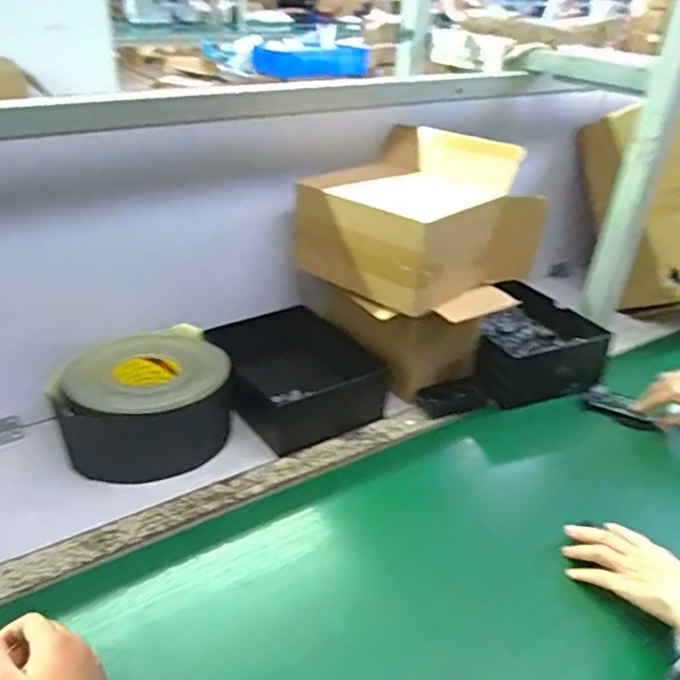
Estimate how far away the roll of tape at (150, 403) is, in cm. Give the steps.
Opposite edges: (47, 398), (230, 398)
Actual size ≈ 24.5 cm
Size in the image = 230 - 47 = 183 px
Focal length ≈ 630 px
Depth = focal length · actual size / size in the image = 630 · 24.5 / 183 = 84.3 cm
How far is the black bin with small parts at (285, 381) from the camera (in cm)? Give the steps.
Opposite edges: (238, 414), (379, 358)
Actual size ≈ 22.3 cm
Size in the image = √((379 - 238)² + (414 - 358)²) = 152 px
Depth = focal length · actual size / size in the image = 630 · 22.3 / 152 = 92.4 cm
